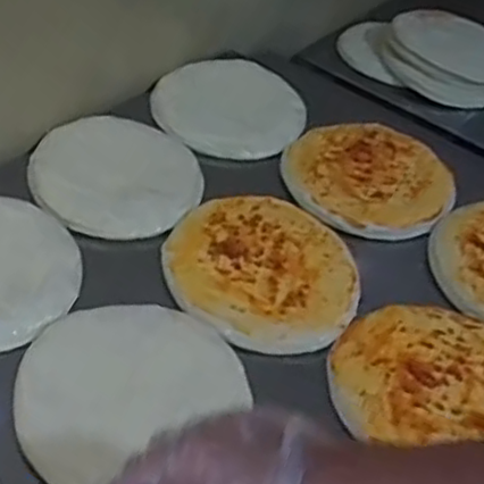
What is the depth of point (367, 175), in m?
0.907
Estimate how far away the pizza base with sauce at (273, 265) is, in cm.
79.7
